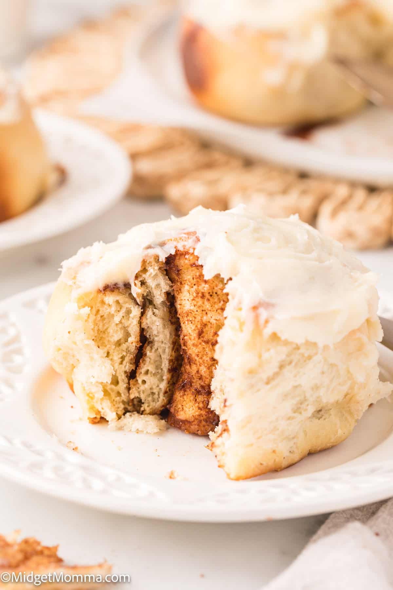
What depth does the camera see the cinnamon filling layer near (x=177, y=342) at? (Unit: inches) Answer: 14.4
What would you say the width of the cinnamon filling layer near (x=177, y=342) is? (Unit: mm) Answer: 24
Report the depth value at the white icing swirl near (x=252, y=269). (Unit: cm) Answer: 33.4
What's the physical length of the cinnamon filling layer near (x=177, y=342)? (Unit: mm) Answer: 53
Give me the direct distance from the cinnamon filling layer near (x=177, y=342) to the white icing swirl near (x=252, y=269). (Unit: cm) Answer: 4.4
